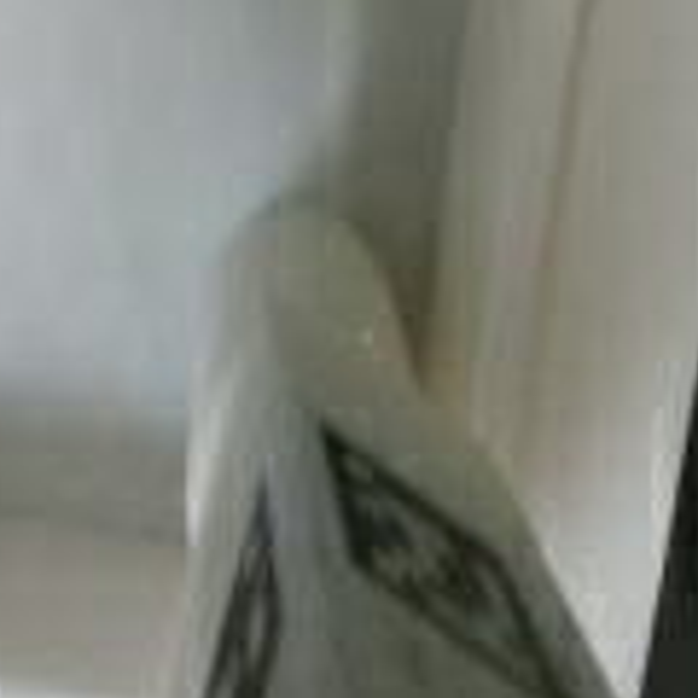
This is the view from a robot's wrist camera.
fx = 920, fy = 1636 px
The distance from the camera to the spot at 218,43 is 133mm.
The picture puts the spot at 130,572 at a depth of 145mm.
Of the pair the spot at 462,258 and the spot at 677,508, the one farther out is the spot at 677,508.
The z-distance from the camera to the spot at 136,142 is 135mm.
The camera depth at the spot at 549,305 is 120mm.
Judging by eye, the spot at 258,613 is 76mm from the camera.
